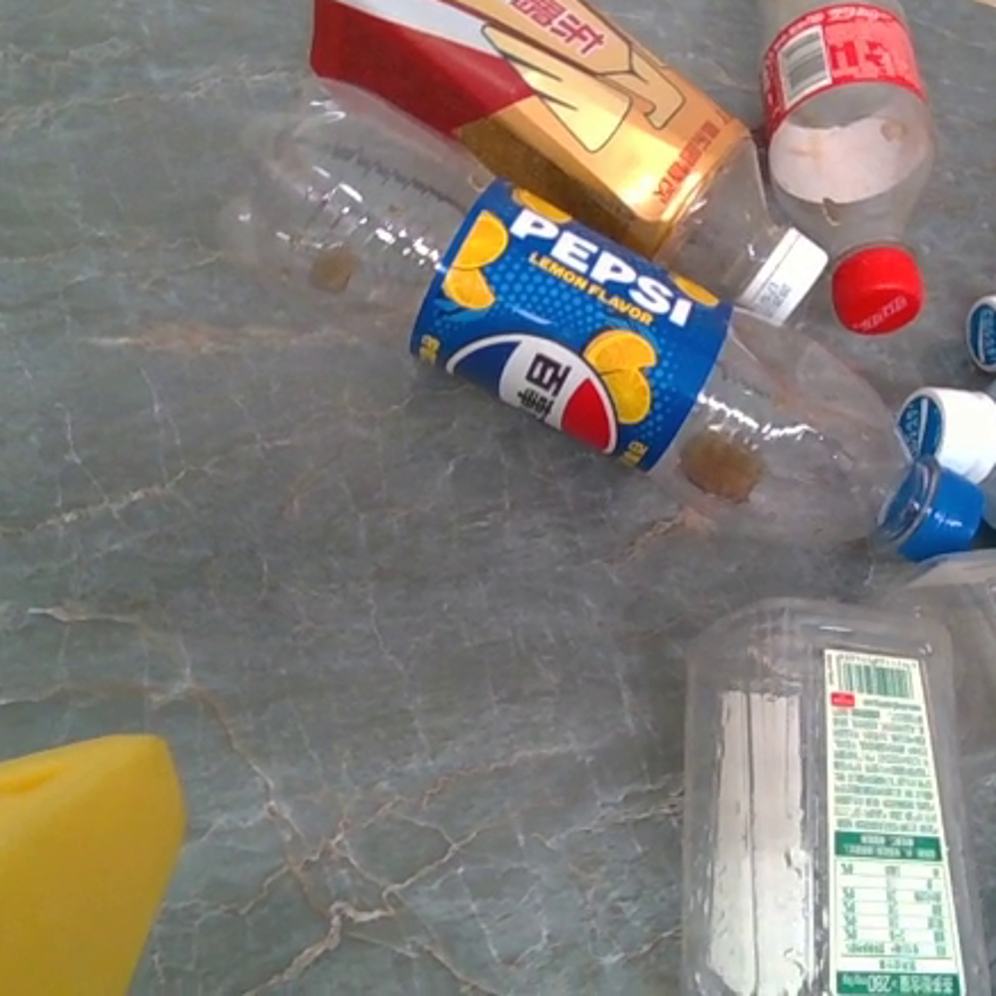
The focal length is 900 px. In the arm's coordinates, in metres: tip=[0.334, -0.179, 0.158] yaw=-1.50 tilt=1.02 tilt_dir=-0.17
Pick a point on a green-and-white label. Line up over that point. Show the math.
Green-and-white label: pixel (887, 805)
Going straight down, the gripper lands at: (411, 882)
Gap right in the picture ≈ 0.092 m
Gap up in the picture ≈ 0.014 m
Picture right, in the arm's axes = (cos(yaw), sin(yaw)) = (cos(-1.50), sin(-1.50)) = (0.071, -0.997)
Picture up, in the arm's axes = (-sin(yaw), cos(yaw)) = (0.997, 0.071)
Move = gap right · picture right + gap up · picture up = 0.092 · (0.071, -0.997) + 0.014 · (0.997, 0.071) = (0.020, -0.091) m
Goal = tip + move = (0.334, -0.179) + (0.020, -0.091) = (0.354, -0.270) m
Length of the move = √(0.020² + (-0.091)²) = 0.093 m
Already lined up (within 0.02 m)? 0.093 ≥ 0.02, so no
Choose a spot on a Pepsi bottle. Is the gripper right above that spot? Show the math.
Pepsi bottle: pixel (580, 347)
Going straight down, the gripper lands at: (411, 882)
Gap right in the picture ≈ 0.022 m
Gap up in the picture ≈ 0.125 m
Picture right, in the arm's axes = (cos(yaw), sin(yaw)) = (cos(-1.50), sin(-1.50)) = (0.071, -0.997)
Picture up, in the arm's axes = (-sin(yaw), cos(yaw)) = (0.997, 0.071)
Move = gap right · picture right + gap up · picture up = 0.022 · (0.071, -0.997) + 0.125 · (0.997, 0.071) = (0.126, -0.013) m
Goal = tip + move = (0.334, -0.179) + (0.126, -0.013) = (0.460, -0.192) m
Length of the move = √(0.126² + (-0.013)²) = 0.127 m
Lined up (within 0.02 m)? 0.127 ≥ 0.02, so no
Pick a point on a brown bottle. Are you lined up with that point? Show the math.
Brown bottle: pixel (520, 87)
Going straight down, the gripper lands at: (411, 882)
Gap right in the picture ≈ -0.001 m
Gap up in the picture ≈ 0.212 m
Picture right, in the arm's axes = (cos(yaw), sin(yaw)) = (cos(-1.50), sin(-1.50)) = (0.071, -0.997)
Picture up, in the arm's axes = (-sin(yaw), cos(yaw)) = (0.997, 0.071)
Move = gap right · picture right + gap up · picture up = -0.001 · (0.071, -0.997) + 0.212 · (0.997, 0.071) = (0.211, 0.016) m
Goal = tip + move = (0.334, -0.179) + (0.211, 0.016) = (0.545, -0.163) m
Length of the move = √(0.211² + 0.016²) = 0.212 m
Lined up (within 0.02 m)? 0.212 ≥ 0.02, so no
